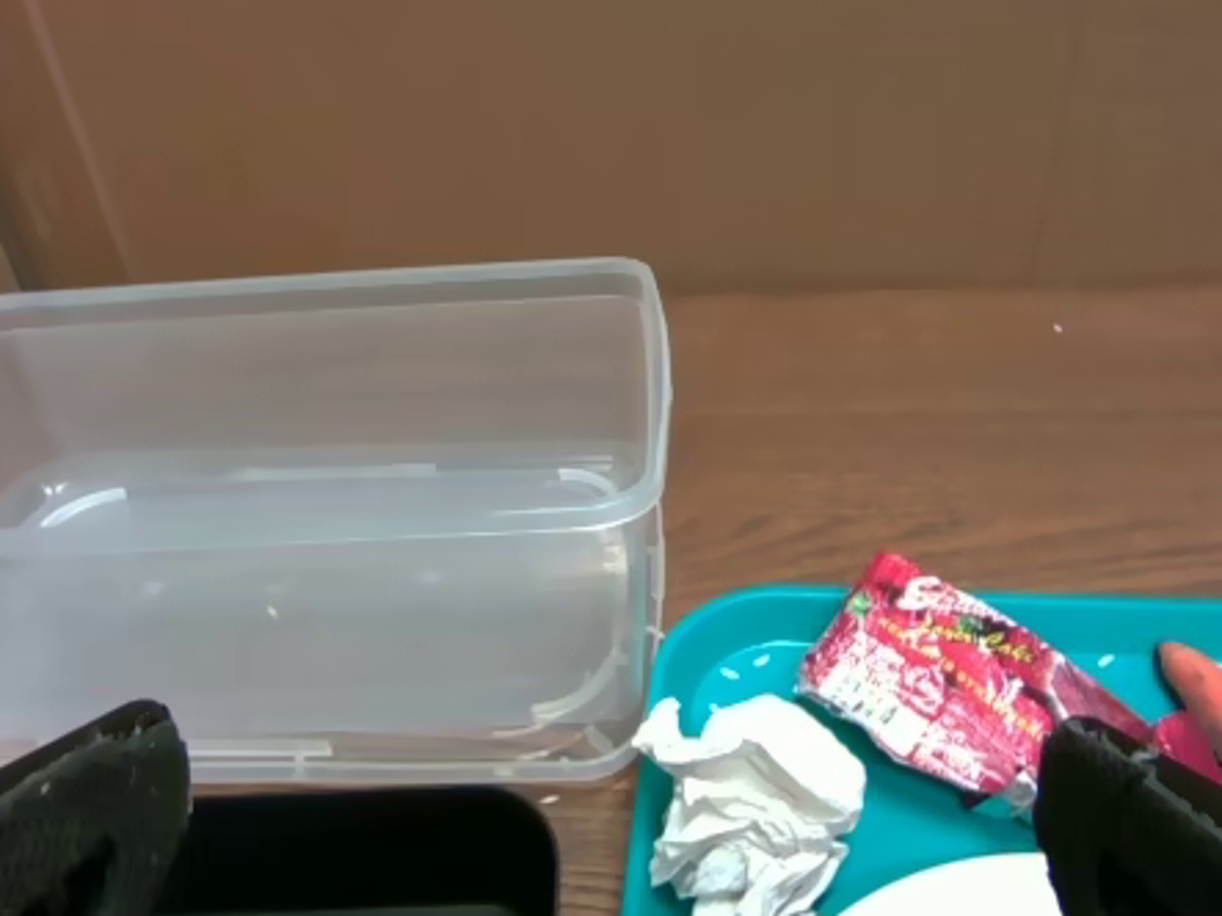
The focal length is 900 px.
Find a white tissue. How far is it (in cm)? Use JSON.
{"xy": [768, 776], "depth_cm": 24.5}
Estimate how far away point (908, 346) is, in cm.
53.3
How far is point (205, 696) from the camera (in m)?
0.29
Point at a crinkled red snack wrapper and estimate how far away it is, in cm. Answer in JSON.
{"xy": [928, 666], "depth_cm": 29.2}
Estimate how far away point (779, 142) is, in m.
0.57
